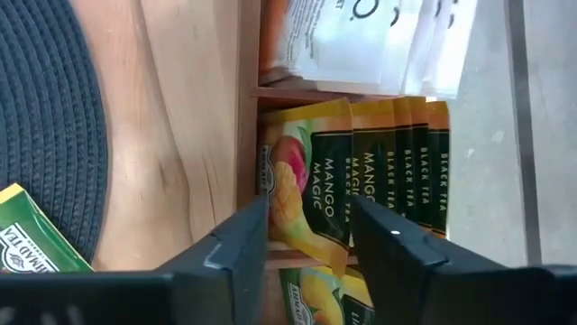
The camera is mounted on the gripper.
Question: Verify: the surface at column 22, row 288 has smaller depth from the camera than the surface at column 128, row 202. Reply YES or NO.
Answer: YES

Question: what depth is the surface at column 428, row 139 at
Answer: 11.8 cm

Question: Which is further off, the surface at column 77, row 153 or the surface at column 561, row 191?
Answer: The surface at column 561, row 191

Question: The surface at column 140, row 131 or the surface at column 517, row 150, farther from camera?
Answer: The surface at column 517, row 150

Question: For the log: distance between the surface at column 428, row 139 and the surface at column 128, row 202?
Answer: 15.6 cm

